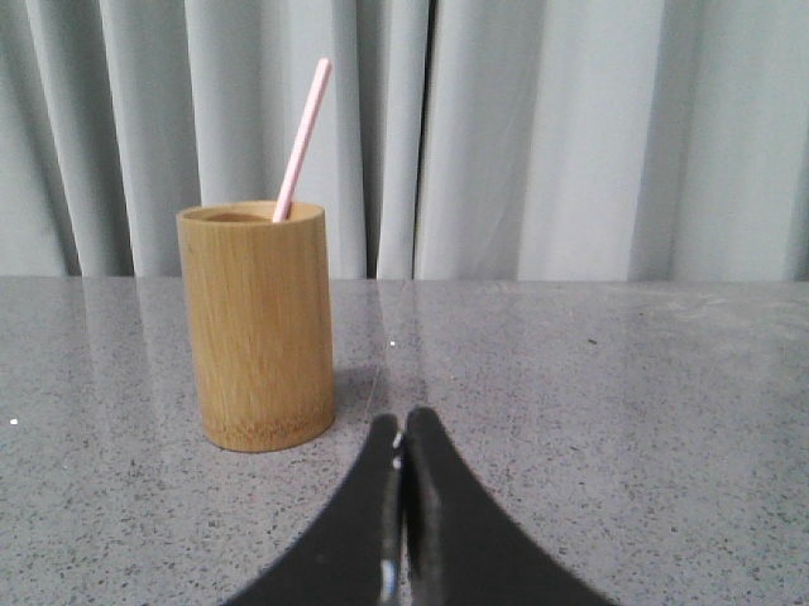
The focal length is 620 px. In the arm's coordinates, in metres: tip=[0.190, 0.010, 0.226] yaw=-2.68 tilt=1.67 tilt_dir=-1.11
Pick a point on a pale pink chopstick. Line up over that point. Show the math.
Pale pink chopstick: at (301, 138)
Spot straight below the gripper: below the image
Error right in the image ≈ -0.065 m
Error up in the image ≈ 0.294 m
Image right, in the arm's axes = (cos(yaw), sin(yaw)) = (cos(-2.68), sin(-2.68)) = (-0.895, -0.445)
Image up, in the arm's axes = (-sin(yaw), cos(yaw)) = (0.445, -0.895)
Move = error right × image right + error up × image up = -0.065 × (-0.895, -0.445) + 0.294 × (0.445, -0.895) = (0.189, -0.234) m
Goal = tip + move = (0.190, 0.010) + (0.189, -0.234) = (0.379, -0.224) m
Distance to move = √(0.189² + (-0.234)²) = 0.301 m
Already lined up (within 0.02 m)? 0.301 ≥ 0.02, so no
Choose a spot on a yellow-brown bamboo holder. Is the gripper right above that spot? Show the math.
Yellow-brown bamboo holder: at (258, 325)
Spot straight below the gripper: below the image
Error right in the image ≈ -0.083 m
Error up in the image ≈ 0.206 m
Image right, in the arm's axes = (cos(yaw), sin(yaw)) = (cos(-2.68), sin(-2.68)) = (-0.895, -0.445)
Image up, in the arm's axes = (-sin(yaw), cos(yaw)) = (0.445, -0.895)
Move = error right × image right + error up × image up = -0.083 × (-0.895, -0.445) + 0.206 × (0.445, -0.895) = (0.166, -0.147) m
Goal = tip + move = (0.190, 0.010) + (0.166, -0.147) = (0.356, -0.137) m
Distance to move = √(0.166² + (-0.147)²) = 0.222 m
Lined up (within 0.02 m)? 0.222 ≥ 0.02, so no
